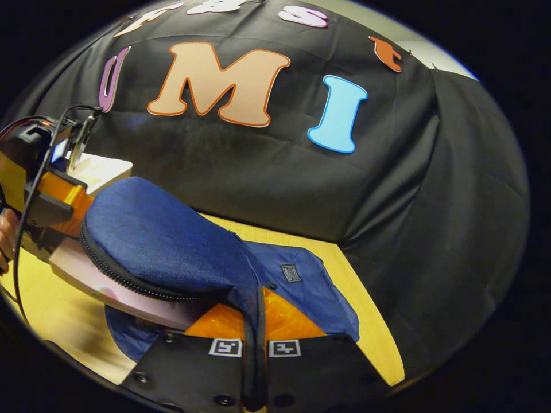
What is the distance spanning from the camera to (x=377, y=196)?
1.985 feet

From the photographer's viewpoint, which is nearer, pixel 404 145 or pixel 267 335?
pixel 267 335

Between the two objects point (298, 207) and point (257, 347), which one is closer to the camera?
point (257, 347)

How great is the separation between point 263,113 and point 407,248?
78.8 centimetres

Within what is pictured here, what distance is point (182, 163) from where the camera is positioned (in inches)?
19.14

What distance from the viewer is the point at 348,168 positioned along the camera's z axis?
558 millimetres

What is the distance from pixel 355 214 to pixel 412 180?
305 mm

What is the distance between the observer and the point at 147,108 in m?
0.37

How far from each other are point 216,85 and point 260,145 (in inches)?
9.45

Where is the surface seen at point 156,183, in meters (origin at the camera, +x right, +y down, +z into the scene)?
(-0.384, -0.090, 0.505)

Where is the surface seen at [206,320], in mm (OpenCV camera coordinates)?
(-36, 71, 77)

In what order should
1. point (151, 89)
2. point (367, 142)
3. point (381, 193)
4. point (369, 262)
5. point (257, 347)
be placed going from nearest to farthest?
point (257, 347)
point (151, 89)
point (367, 142)
point (381, 193)
point (369, 262)

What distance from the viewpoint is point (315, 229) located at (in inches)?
25.29

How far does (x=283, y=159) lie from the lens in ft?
1.72

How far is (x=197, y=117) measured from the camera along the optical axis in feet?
1.40

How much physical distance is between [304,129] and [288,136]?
0.06m

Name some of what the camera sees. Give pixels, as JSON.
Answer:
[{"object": "schoolbag", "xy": [165, 241]}, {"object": "pink book", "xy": [119, 287]}]

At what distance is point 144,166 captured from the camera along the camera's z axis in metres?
0.47
